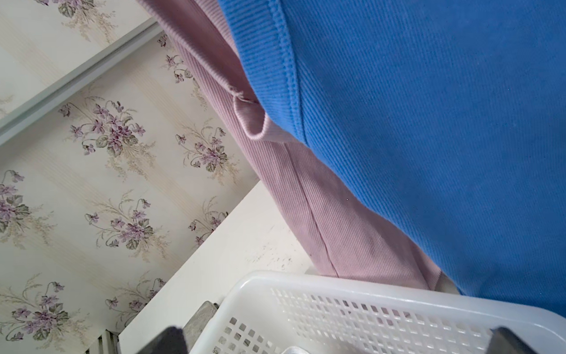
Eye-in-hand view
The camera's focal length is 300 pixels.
Q1. the depth at the point at (423,188)?
A1. The distance between the camera and the point at (423,188) comes out to 16.6 centimeters.

Q2. Can you tell if the point at (42,243) is closer to the camera than the point at (307,291)? (yes/no)
A2. no

Q3. Tell me which of the point at (516,97) and the point at (179,195) sits nearer to the lens.
A3. In this photo, of the point at (516,97) and the point at (179,195), the one closer to the camera is the point at (516,97).

Q4. Quick one: depth of the point at (199,213)?
A4. The scene depth at the point at (199,213) is 82.0 centimeters.

Q5. How far is the point at (140,219) from me, looking through this camera?
A5. The estimated depth of the point at (140,219) from the camera is 75.5 centimeters.

Q6. Estimate, in the real 3D scene, the distance from the point at (179,195) to the point at (307,291).
A6. From the point at (179,195) to the point at (307,291) it is 55.4 centimeters.

